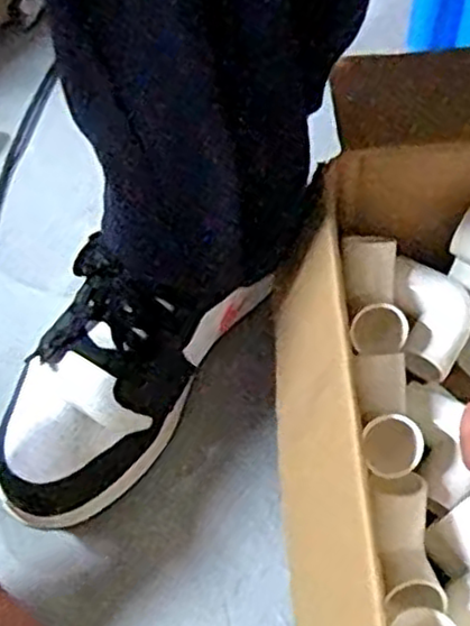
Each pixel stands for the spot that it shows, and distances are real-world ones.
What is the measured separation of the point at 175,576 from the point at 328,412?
0.522 ft

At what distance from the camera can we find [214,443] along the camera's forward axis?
17.90 inches

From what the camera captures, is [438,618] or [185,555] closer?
[438,618]

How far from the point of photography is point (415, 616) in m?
0.310

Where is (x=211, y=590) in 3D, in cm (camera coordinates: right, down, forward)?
(-1.3, 15.5, 42.0)

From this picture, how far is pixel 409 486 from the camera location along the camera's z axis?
34.4 cm

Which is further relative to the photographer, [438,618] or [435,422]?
[435,422]

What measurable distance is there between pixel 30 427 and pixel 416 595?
0.223m

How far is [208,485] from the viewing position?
447 mm

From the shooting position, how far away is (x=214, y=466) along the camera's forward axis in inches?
17.77

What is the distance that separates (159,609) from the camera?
0.418 metres

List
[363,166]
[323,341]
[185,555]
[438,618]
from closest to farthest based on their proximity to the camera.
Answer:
1. [438,618]
2. [323,341]
3. [363,166]
4. [185,555]

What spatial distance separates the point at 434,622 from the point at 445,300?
17.3 cm

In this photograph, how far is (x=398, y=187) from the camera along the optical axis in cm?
40.2

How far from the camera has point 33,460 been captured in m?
0.419

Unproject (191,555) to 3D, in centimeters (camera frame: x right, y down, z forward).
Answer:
(-2.5, 13.9, 43.1)

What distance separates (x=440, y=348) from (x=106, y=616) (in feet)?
0.770

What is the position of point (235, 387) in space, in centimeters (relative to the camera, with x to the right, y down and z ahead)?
(0.0, 4.5, 46.2)

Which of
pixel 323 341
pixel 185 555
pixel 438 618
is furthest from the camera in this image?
pixel 185 555

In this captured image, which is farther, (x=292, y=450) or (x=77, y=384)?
(x=77, y=384)

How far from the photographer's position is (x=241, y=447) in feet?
1.491

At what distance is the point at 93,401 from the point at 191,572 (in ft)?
0.368

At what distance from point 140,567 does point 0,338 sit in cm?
17.8
